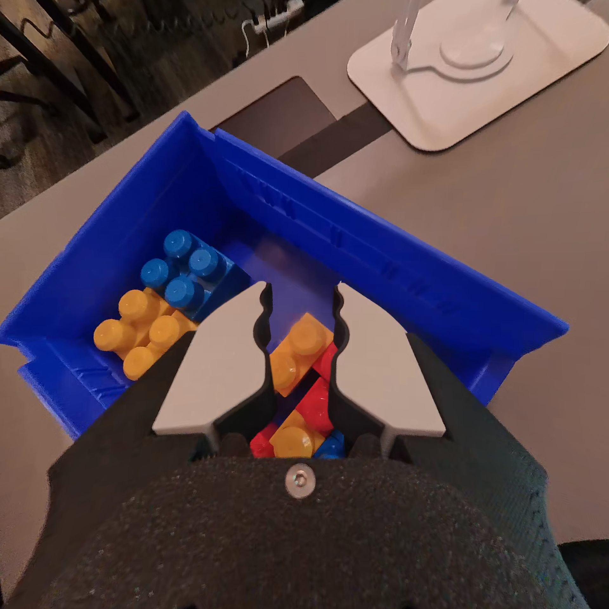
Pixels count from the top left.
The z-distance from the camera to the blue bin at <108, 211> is 0.188m.
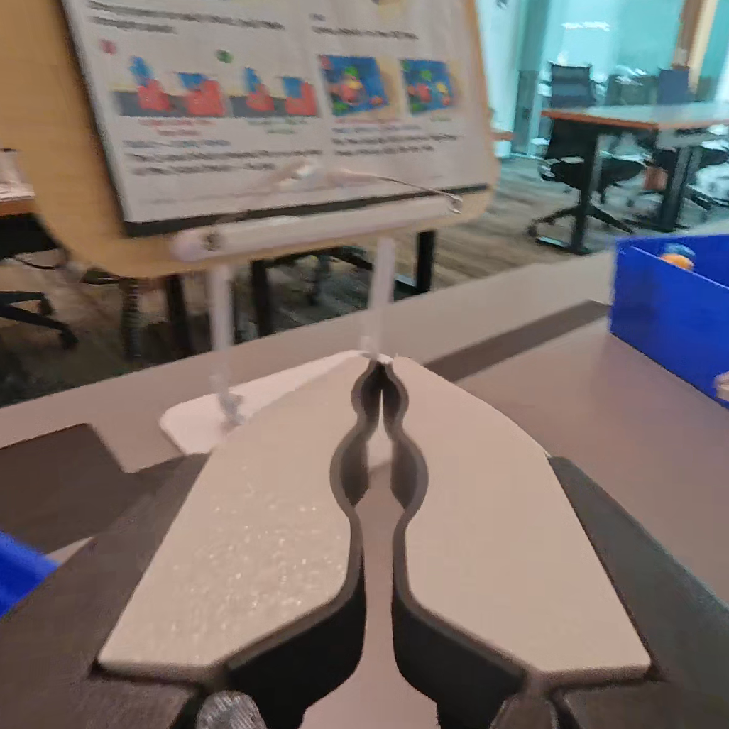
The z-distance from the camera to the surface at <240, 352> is 0.588m.
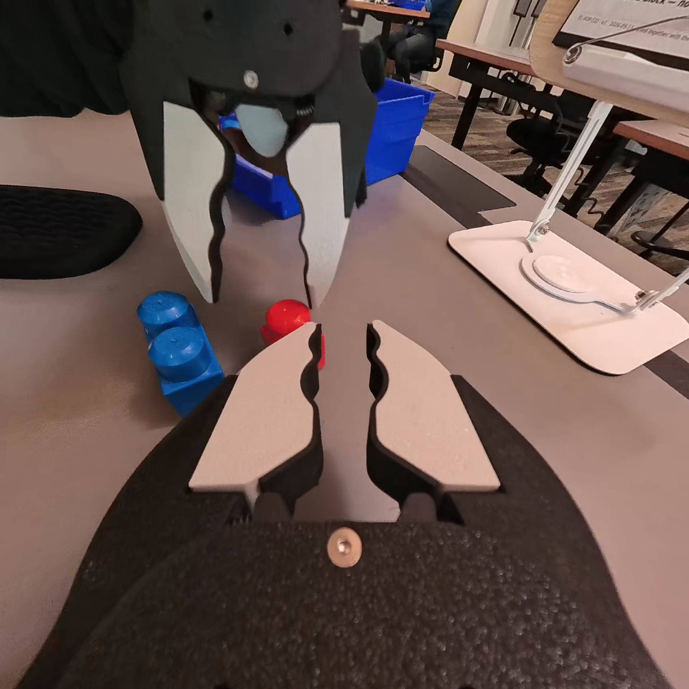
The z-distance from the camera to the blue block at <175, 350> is 0.148m.
